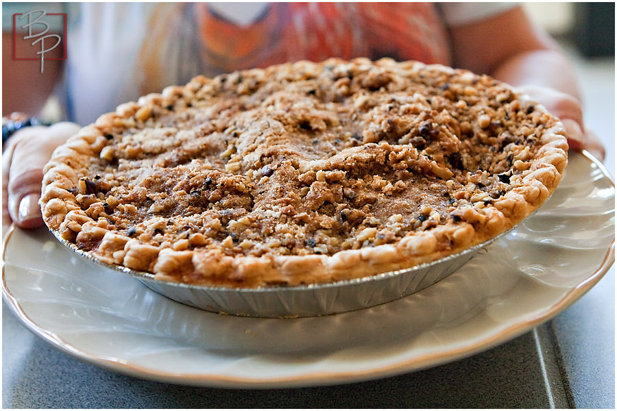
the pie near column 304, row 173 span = 10 in
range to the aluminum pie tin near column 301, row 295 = 14 in
